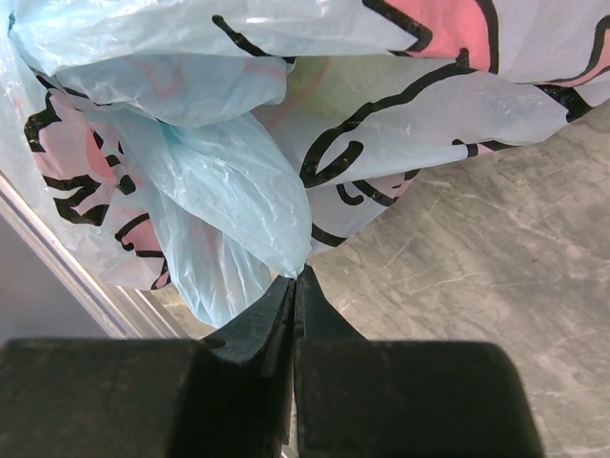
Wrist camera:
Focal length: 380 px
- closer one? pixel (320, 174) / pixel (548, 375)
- Pixel (320, 174)
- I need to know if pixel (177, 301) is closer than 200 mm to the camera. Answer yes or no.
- No
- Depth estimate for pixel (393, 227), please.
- 229 mm
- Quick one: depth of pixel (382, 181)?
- 160 mm
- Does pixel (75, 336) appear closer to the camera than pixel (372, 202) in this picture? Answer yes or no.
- No
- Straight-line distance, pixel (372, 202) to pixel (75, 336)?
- 416 mm
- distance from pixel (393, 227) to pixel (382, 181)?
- 75 mm
